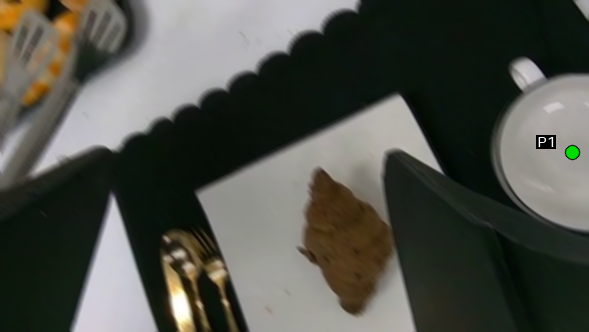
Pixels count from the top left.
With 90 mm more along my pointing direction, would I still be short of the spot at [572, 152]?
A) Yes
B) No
A

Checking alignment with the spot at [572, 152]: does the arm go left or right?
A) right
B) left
A

